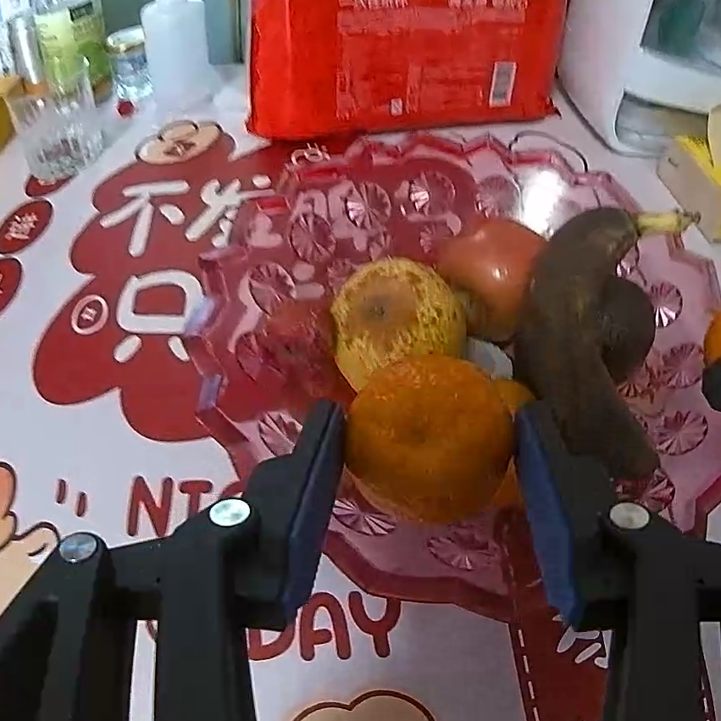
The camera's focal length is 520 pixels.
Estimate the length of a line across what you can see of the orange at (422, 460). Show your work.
Physical size ≈ 4.0 cm
Endpoints: (406, 519), (452, 356)
Apparent size = √((452 - 406)² + (519 - 356)²) = 169 px
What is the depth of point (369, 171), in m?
0.309
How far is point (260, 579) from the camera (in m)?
0.068
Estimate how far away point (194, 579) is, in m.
0.062
